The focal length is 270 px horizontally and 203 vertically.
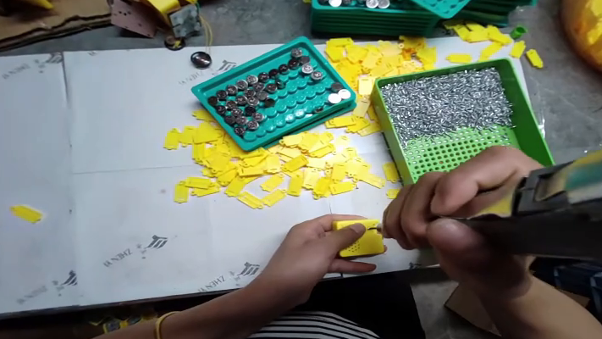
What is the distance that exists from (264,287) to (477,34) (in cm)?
41.5

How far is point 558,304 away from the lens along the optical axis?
164mm

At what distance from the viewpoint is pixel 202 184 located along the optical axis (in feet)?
0.969

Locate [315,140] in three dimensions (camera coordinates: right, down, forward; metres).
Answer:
(0.016, -0.040, 0.294)

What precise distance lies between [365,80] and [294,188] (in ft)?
0.560

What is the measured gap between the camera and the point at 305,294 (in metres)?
0.202

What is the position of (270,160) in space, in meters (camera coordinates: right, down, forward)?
(-0.030, -0.011, 0.293)

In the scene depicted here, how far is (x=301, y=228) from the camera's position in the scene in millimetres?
237

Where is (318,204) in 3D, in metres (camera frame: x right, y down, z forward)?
(0.019, 0.049, 0.283)

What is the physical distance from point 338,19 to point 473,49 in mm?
159

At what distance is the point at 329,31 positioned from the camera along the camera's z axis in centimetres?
33.2

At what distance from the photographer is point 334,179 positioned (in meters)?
0.283

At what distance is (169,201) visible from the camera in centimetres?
29.7

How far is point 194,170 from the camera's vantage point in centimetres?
30.3

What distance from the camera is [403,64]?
31.2cm
